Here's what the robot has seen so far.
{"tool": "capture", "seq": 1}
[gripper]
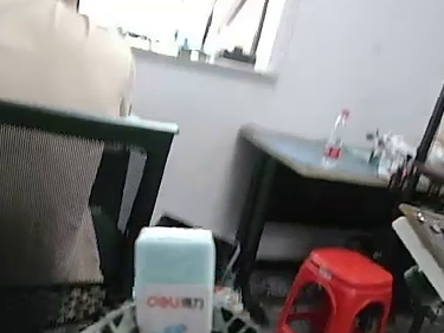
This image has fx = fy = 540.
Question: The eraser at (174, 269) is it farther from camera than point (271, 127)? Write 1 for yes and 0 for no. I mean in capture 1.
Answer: 0

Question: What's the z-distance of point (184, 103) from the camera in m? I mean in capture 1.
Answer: 2.53

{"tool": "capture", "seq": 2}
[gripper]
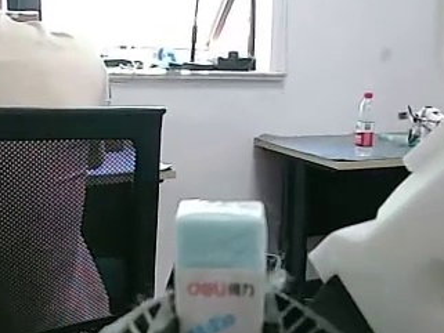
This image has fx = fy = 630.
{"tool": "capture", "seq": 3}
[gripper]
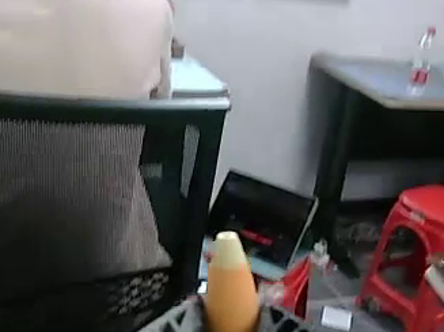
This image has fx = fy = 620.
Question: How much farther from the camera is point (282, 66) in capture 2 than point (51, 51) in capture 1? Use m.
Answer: 1.86

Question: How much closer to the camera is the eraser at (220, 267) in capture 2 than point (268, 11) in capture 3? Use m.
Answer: 2.37

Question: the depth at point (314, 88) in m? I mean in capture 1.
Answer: 2.77

